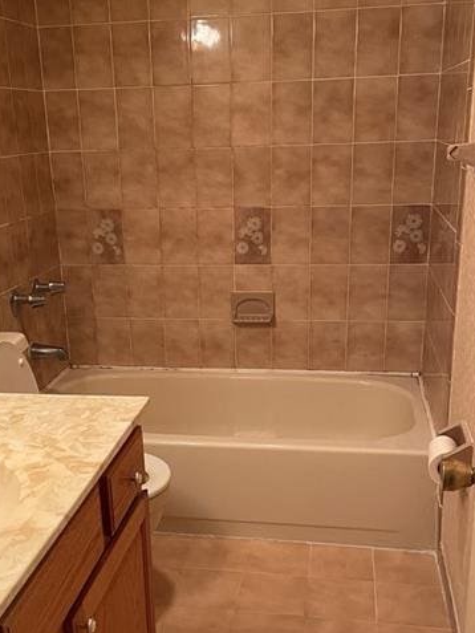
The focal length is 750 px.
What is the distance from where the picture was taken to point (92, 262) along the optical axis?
3.28 metres

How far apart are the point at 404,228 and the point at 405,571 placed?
134 cm

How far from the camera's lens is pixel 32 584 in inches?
41.4

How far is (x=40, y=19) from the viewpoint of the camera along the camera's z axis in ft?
10.0

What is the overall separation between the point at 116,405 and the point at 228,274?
1.70 meters

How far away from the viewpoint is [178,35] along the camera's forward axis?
3006mm

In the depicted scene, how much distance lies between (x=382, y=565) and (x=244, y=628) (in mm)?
576

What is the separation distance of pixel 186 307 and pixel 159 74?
3.12 ft

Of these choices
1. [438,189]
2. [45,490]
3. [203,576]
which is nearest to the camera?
[45,490]

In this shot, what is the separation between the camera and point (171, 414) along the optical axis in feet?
10.9

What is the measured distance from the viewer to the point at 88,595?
128cm

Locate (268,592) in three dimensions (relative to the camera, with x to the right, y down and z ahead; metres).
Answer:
(0.10, 0.88, 2.35)

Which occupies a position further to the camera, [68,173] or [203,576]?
[68,173]

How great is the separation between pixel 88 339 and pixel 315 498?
4.36 ft

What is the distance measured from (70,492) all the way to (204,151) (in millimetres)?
2134

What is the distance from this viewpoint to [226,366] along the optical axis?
3325 millimetres

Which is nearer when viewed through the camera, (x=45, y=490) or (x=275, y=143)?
(x=45, y=490)

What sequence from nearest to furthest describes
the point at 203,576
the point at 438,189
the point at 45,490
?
the point at 45,490 < the point at 203,576 < the point at 438,189

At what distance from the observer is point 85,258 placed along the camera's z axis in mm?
3281

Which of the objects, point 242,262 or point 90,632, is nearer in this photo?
point 90,632

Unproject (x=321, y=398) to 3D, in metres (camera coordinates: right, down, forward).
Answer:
(0.36, 0.36, 3.24)

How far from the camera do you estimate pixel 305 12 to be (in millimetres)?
2923

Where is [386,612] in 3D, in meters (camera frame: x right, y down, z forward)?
(0.45, 0.90, 2.25)
